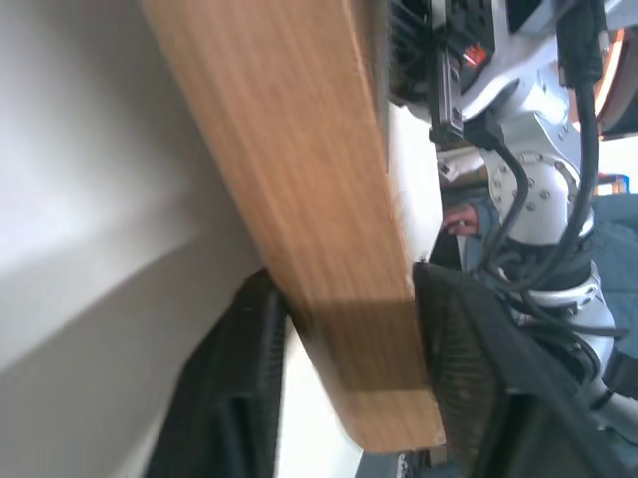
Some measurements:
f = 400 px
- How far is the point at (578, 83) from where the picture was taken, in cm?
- about 14 centimeters
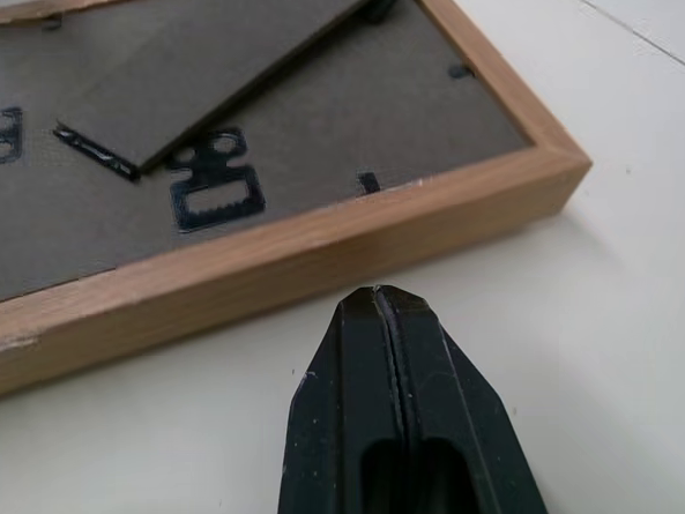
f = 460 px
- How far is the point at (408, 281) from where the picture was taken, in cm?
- about 12 centimeters
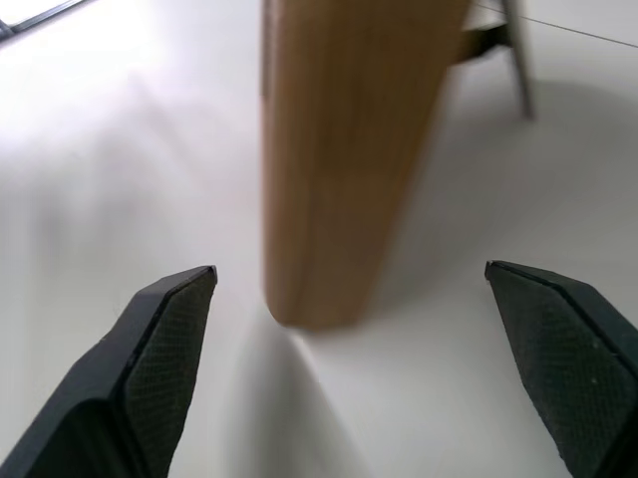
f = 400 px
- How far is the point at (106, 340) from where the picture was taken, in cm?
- about 7 centimeters
